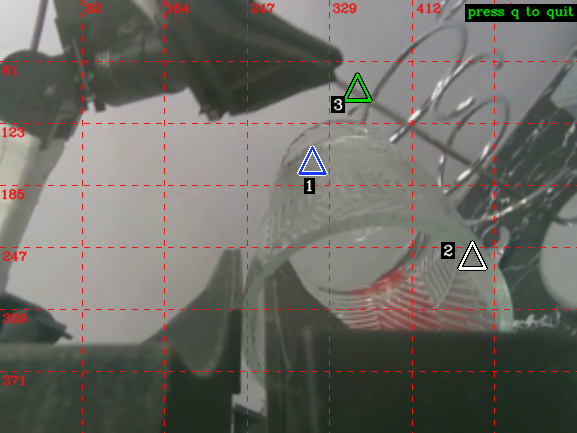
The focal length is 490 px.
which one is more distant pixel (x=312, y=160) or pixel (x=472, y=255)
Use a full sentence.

Between pixel (x=312, y=160) and pixel (x=472, y=255), the object deeper in the scene is pixel (x=312, y=160).

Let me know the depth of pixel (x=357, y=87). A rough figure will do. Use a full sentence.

From the lens, pixel (x=357, y=87) is about 78 cm away.

